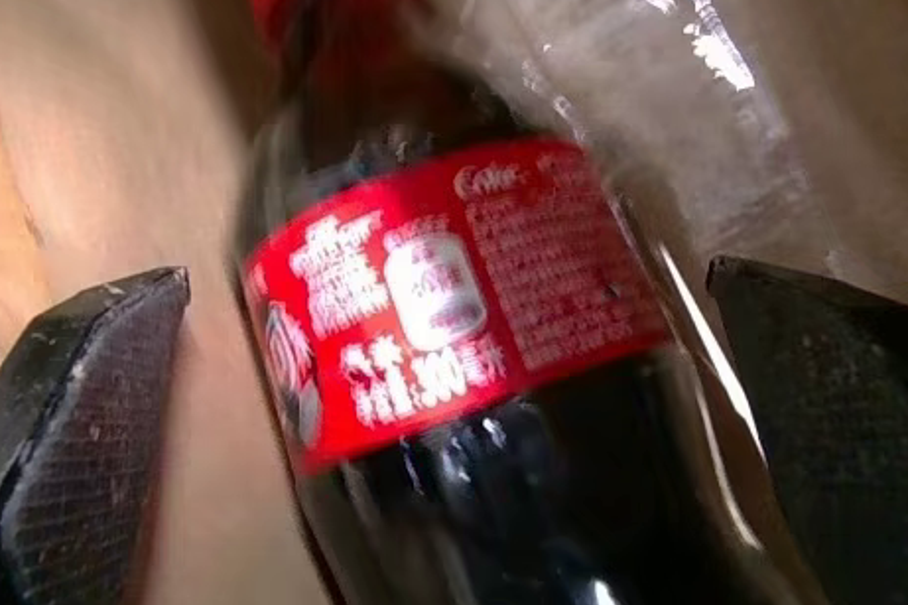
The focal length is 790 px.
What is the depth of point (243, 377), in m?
0.119
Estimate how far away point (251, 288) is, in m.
0.110
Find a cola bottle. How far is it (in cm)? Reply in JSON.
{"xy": [469, 355], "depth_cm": 9.5}
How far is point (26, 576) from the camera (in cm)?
6.3
